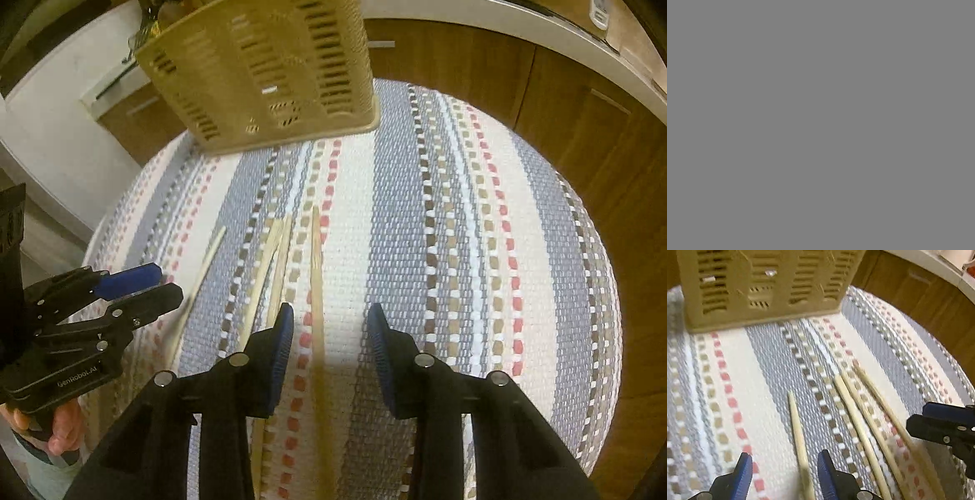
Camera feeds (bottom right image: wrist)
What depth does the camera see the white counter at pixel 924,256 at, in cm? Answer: 49.8
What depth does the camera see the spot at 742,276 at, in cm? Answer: 15.8
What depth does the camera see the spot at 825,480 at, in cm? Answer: 9.7
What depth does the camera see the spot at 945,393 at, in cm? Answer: 24.8
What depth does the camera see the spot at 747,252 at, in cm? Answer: 14.1
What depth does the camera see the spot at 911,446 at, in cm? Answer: 17.9
